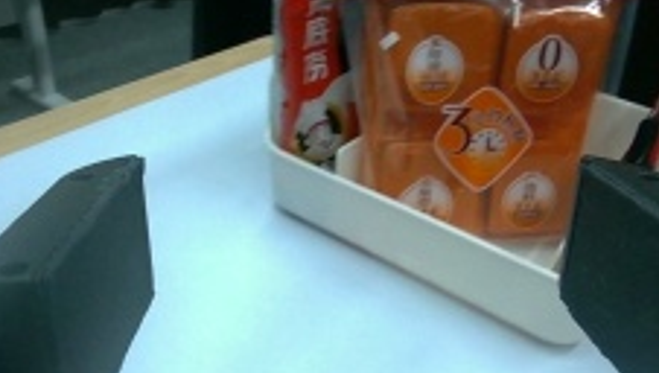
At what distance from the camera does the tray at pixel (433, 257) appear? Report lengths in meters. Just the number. 0.350
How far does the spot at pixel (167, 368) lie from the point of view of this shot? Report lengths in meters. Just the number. 0.303
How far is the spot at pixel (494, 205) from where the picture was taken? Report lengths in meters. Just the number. 0.385
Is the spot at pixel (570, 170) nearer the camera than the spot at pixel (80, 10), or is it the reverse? spot at pixel (570, 170)
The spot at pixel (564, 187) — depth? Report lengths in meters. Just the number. 0.392
